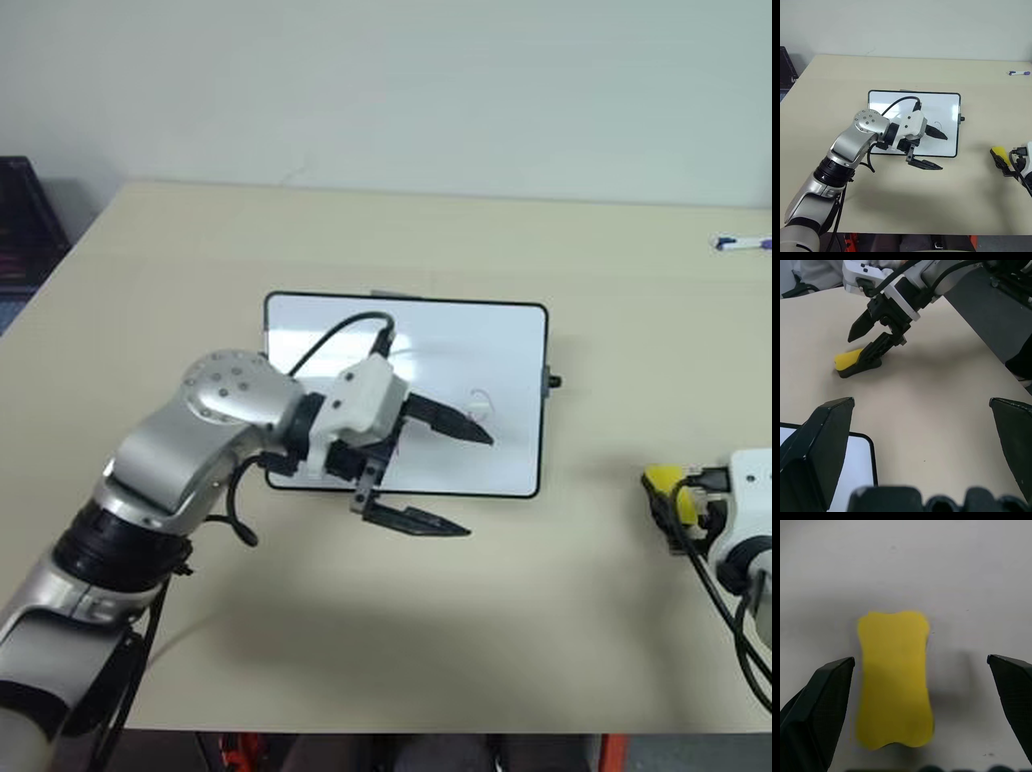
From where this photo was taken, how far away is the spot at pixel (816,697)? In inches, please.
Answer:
2.5
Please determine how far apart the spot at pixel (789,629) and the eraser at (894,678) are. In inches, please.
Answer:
2.9
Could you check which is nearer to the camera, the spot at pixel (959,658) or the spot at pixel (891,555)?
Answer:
spot at pixel (959,658)
